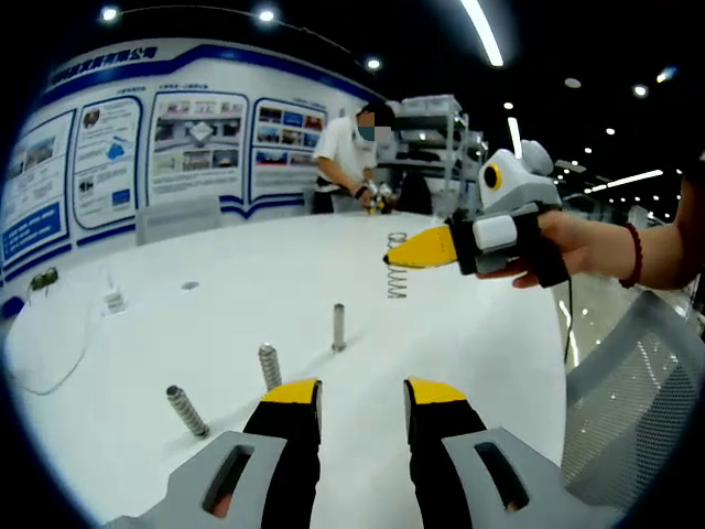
From where this photo was taken, how far away is the spot at pixel (288, 120) (metres)? Answer in a sentence. Answer: The picture puts the spot at pixel (288, 120) at a depth of 2.05 meters.
Check whether the distance from the camera to the spot at pixel (510, 334) is below 0.4 meters. Answer: yes
Checking: how far is the spot at pixel (336, 277) from the spot at pixel (420, 247) (metres)? Answer in a sentence. Answer: Measured point to point, the spot at pixel (336, 277) and the spot at pixel (420, 247) are 0.33 meters apart.
If you measured straight from the spot at pixel (288, 120) to the spot at pixel (510, 334) with a ruler, what would you get (metres)? Answer in a sentence. Answer: The distance of the spot at pixel (288, 120) from the spot at pixel (510, 334) is about 2.63 meters.
I'm checking: the spot at pixel (420, 247) further than 0.09 meters from the camera? Answer: yes
the depth at the spot at pixel (314, 75) (metres)? Answer in a sentence. Answer: The picture puts the spot at pixel (314, 75) at a depth of 2.01 meters.
which is deeper the spot at pixel (336, 277) or the spot at pixel (170, 182)
Answer in a sentence. Answer: Ranking the spot at pixel (336, 277) and the spot at pixel (170, 182) by depth, the farther comes out as the spot at pixel (170, 182).
